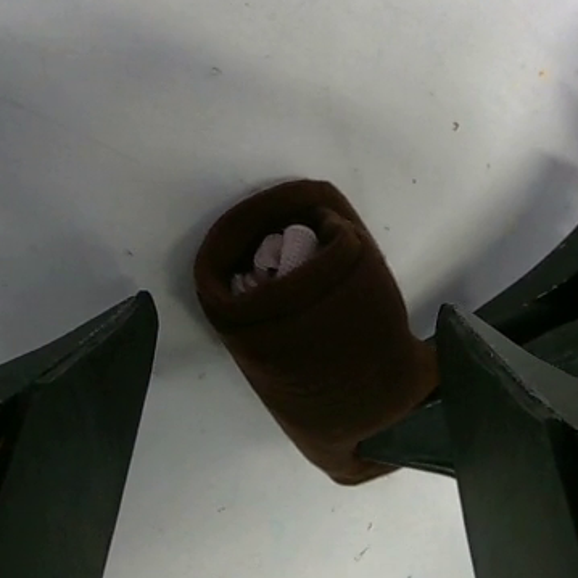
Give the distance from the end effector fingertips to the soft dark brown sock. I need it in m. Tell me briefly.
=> Close to 0.016 metres.
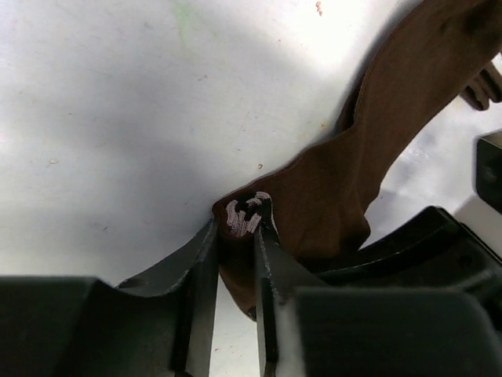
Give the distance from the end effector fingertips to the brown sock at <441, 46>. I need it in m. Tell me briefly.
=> Close to 0.165 metres.
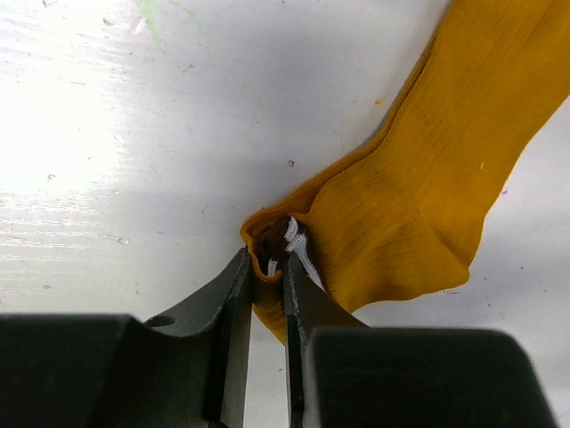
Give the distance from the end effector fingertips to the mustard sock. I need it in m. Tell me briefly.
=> Close to 0.061 metres.
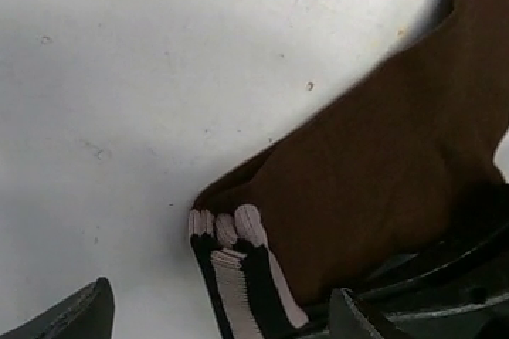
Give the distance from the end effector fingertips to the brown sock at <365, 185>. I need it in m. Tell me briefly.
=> Close to 0.092 metres.
